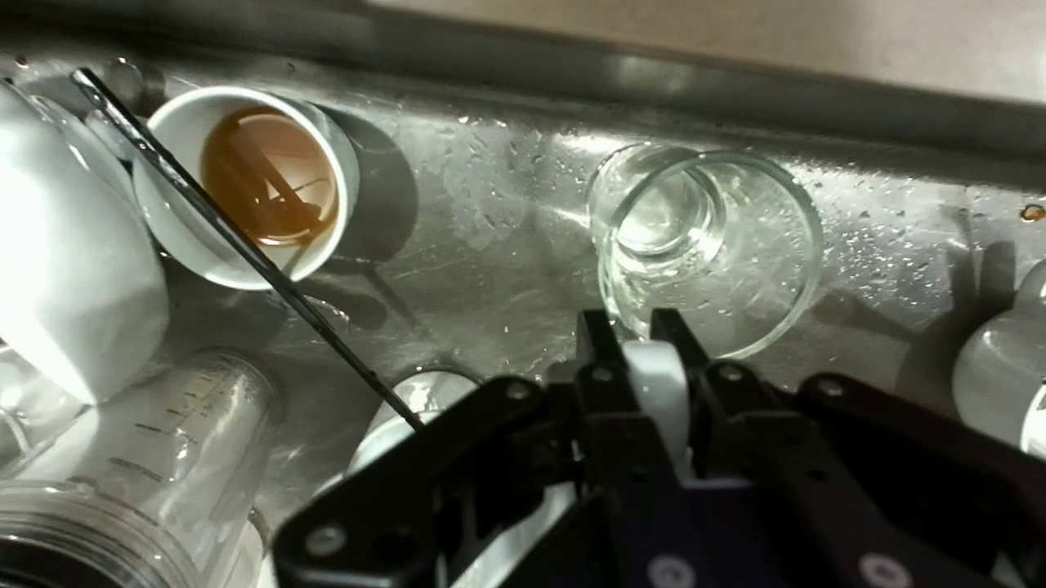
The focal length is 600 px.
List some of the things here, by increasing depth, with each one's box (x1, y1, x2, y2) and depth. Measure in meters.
1. clear plastic shaker bottle: [0, 349, 281, 588], 0.214 m
2. white ceramic mug: [0, 84, 168, 404], 0.219 m
3. white cup: [133, 87, 360, 290], 0.266 m
4. clear drinking glass: [588, 144, 823, 358], 0.290 m
5. white ceramic mug: [953, 261, 1046, 458], 0.332 m

